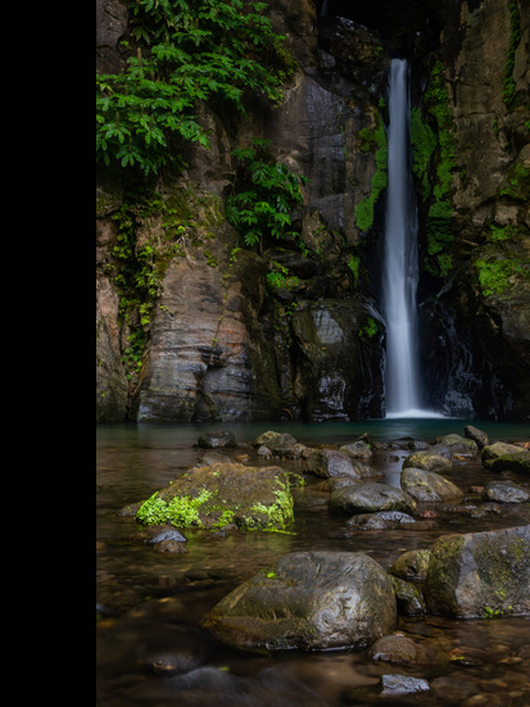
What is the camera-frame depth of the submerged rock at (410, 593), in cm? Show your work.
Edges: (393, 575), (424, 614)
Physical size across the line of sight ≈ 20.6 cm
Size in pixels = sqrt((424 - 393)^2 + (614 - 575)^2) = 50 px
Focal length ≈ 600 px
Depth = focal length * physical size / size in pixels = 600 * 20.6 / 50 = 247.2 cm
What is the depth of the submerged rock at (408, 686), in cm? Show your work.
Edges: (381, 685), (428, 684)
Physical size across the line of sight ≈ 14.7 cm
Size in pixels = sqrt((428 - 381)^2 + (685 - 684)^2) = 47 px
Depth = focal length * physical size / size in pixels = 600 * 14.7 / 47 = 187.7 cm
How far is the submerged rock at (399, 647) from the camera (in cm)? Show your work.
Edges: (369, 648), (431, 655)
Physical size across the line of sight ≈ 21.6 cm
Size in pixels = sqrt((431 - 369)^2 + (655 - 648)^2) = 62 px
Depth = focal length * physical size / size in pixels = 600 * 21.6 / 62 = 209.0 cm
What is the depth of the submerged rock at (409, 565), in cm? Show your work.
Edges: (388, 567), (428, 567)
Physical size across the line of sight ≈ 19.3 cm
Size in pixels = 428 - 388 = 40 px
Depth = focal length * physical size / size in pixels = 600 * 19.3 / 40 = 289.5 cm
